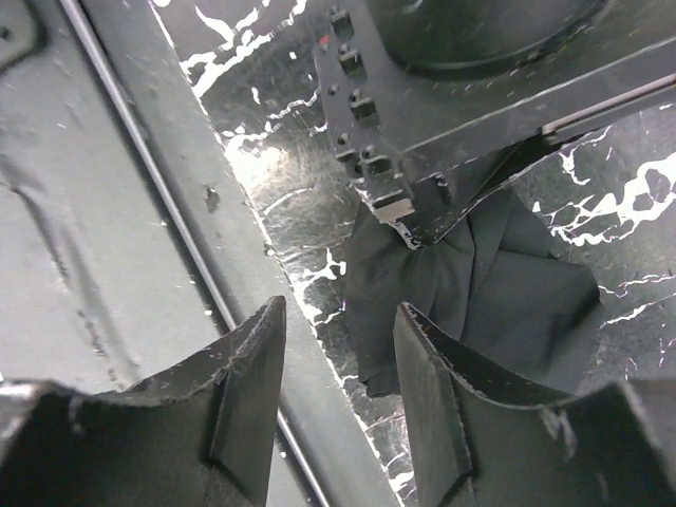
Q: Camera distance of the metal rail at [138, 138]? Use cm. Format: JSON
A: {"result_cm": 21.4}
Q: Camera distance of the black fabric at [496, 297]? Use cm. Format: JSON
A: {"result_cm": 20.3}
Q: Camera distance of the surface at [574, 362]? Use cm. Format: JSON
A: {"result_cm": 20.2}
